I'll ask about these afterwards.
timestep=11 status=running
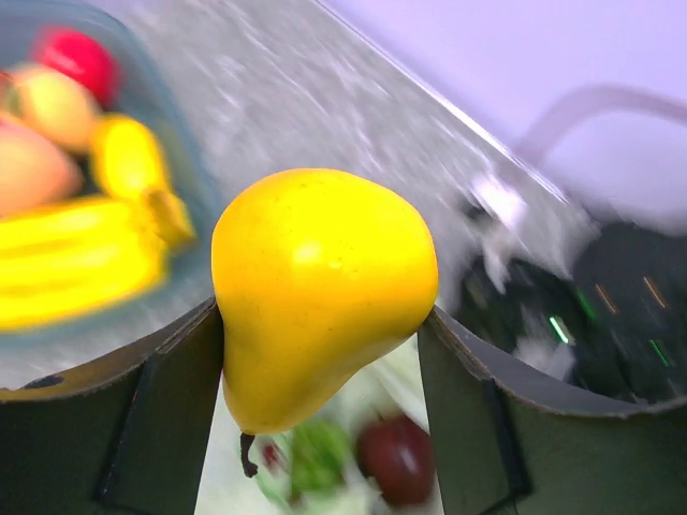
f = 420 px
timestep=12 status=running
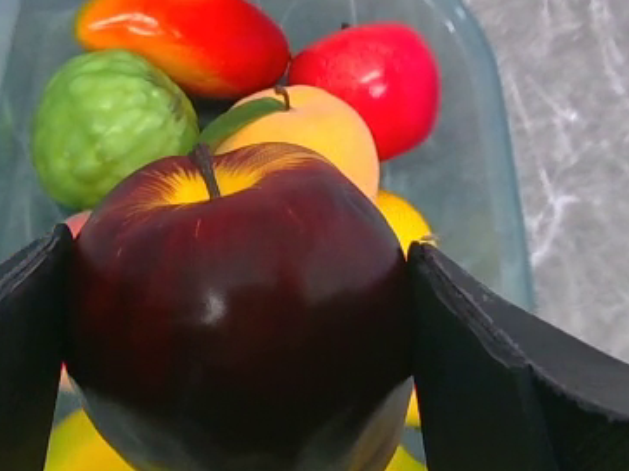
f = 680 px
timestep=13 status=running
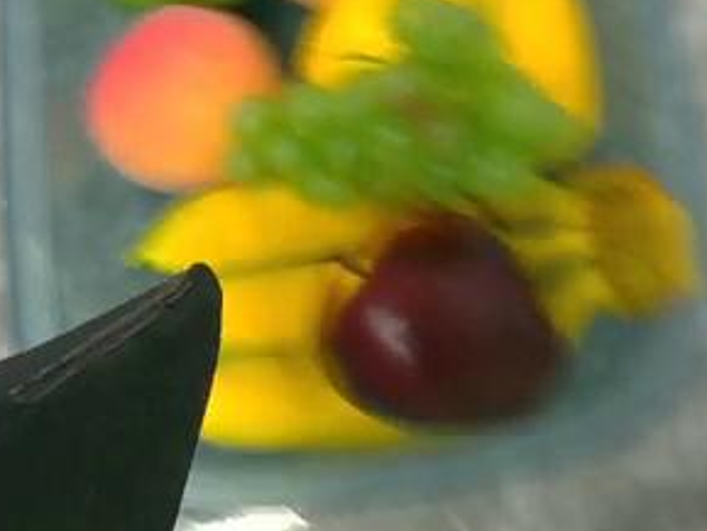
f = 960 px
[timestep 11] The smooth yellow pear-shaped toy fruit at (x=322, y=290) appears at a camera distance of 10.6 cm.
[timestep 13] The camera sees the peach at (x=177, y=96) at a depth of 36.5 cm.
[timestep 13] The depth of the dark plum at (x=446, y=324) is 31.1 cm.
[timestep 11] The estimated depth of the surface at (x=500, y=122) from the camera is 67.8 cm.
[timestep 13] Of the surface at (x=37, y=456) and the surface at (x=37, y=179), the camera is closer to the surface at (x=37, y=456).
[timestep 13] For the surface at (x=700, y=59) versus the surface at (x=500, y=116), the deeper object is the surface at (x=700, y=59).
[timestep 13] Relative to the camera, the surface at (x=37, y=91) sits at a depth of 36.0 cm.
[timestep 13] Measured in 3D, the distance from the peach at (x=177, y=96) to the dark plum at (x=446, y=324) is 13.6 cm.
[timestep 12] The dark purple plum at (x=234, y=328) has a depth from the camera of 10.9 cm.
